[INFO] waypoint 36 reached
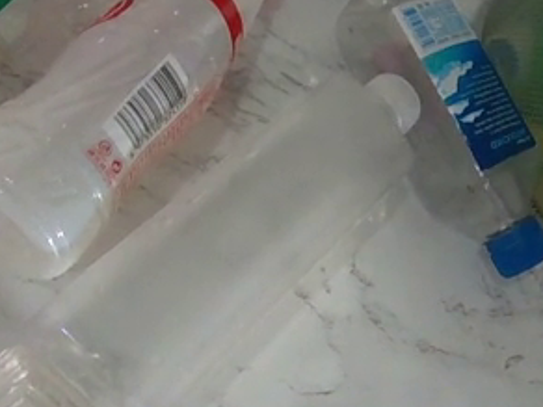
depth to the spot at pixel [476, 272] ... 388mm
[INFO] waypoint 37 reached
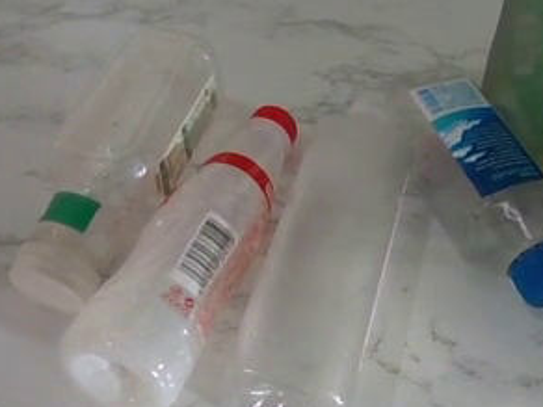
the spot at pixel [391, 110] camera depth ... 494mm
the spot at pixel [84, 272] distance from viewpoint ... 360mm
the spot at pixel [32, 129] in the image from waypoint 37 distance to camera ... 465mm
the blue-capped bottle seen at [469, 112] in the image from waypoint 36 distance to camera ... 350mm
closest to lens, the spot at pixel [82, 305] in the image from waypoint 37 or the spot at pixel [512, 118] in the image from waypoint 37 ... the spot at pixel [82, 305] in the image from waypoint 37
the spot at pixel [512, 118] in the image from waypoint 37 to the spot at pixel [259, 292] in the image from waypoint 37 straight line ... 191mm
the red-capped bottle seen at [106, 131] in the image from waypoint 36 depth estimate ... 269mm
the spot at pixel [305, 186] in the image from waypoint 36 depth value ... 319mm
